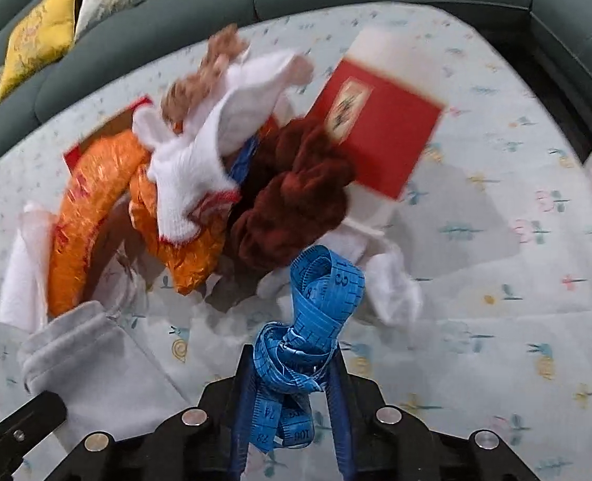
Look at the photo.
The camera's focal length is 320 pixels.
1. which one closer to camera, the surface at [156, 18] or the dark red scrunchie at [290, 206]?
The dark red scrunchie at [290, 206] is closer to the camera.
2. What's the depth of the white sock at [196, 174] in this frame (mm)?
Depth: 117 mm.
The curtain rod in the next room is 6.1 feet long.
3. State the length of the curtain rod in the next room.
6.1 feet
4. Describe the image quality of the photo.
The image is somewhat soft and low in detail, but the main objects are still recognizable.
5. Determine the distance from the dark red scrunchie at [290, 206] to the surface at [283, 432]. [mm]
About 82 mm apart.
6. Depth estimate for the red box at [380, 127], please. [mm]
The depth is 129 mm.
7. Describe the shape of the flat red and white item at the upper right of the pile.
Roughly rectangular
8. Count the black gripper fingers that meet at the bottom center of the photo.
Two
